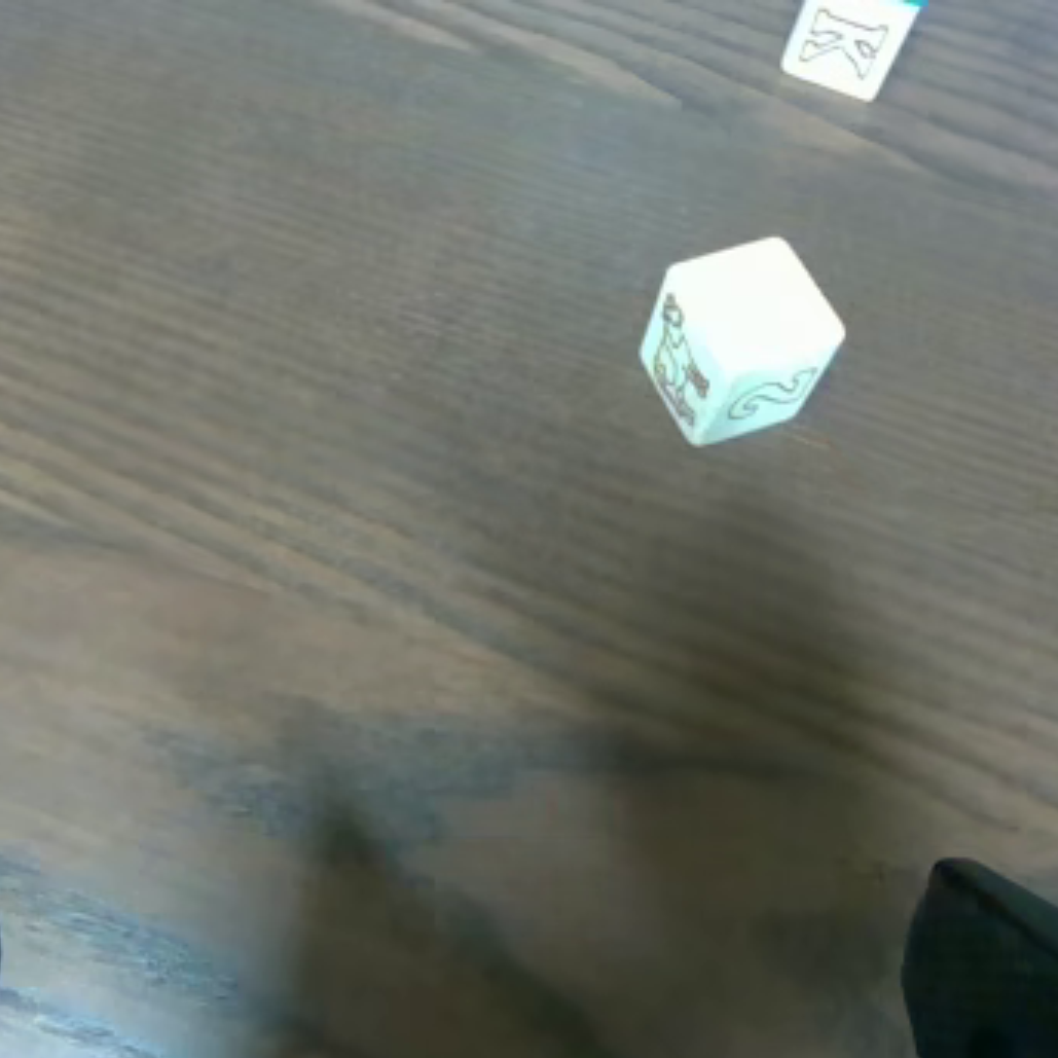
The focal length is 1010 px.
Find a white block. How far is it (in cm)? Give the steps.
Position in the image: (748, 334)
Endpoints: (654, 383), (820, 294)
Size in the image = sqrt((820 - 654)^2 + (383 - 294)^2) = 188 px
True size ≈ 3.9 cm
Depth = focal length * true size / size in the image = 1010 * 3.9 / 188 = 21.0 cm
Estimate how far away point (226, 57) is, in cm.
28.0
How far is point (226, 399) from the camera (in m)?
0.229
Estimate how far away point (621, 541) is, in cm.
21.8
